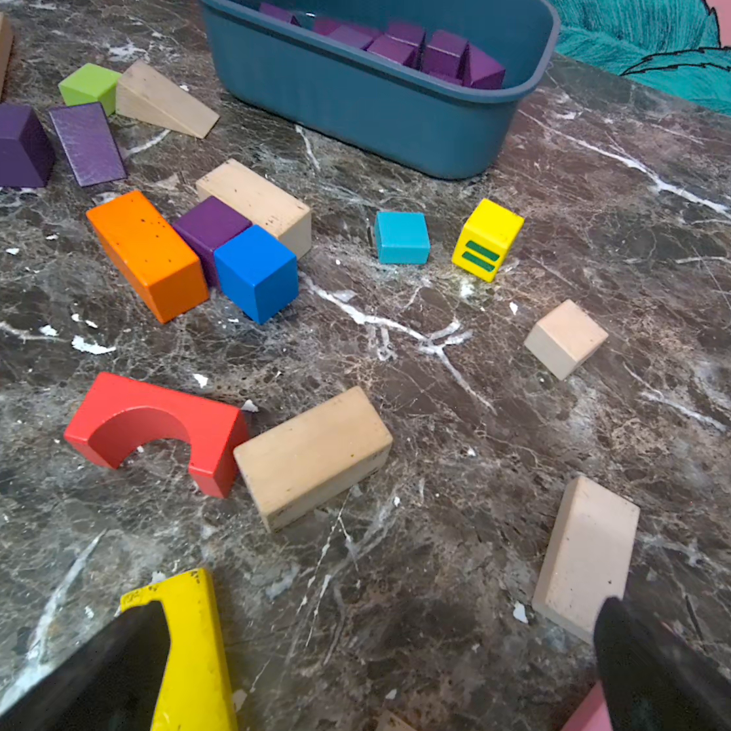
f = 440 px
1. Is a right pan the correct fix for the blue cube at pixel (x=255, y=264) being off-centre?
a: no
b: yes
a
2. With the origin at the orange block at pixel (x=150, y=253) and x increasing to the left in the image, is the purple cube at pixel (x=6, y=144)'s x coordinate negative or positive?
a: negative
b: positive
b
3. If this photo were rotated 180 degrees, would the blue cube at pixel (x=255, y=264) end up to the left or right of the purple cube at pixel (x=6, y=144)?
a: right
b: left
b
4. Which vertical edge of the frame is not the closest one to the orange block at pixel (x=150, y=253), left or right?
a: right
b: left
a
